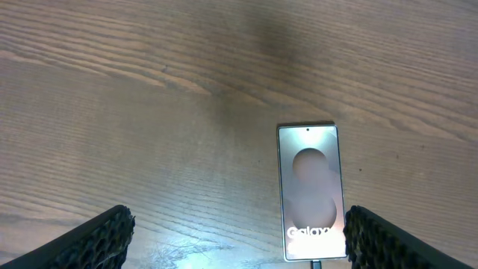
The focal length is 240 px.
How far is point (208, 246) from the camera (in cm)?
29.3
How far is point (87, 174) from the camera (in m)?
0.299
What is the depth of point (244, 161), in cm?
30.8
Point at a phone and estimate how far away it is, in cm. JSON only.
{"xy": [308, 141], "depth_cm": 30.4}
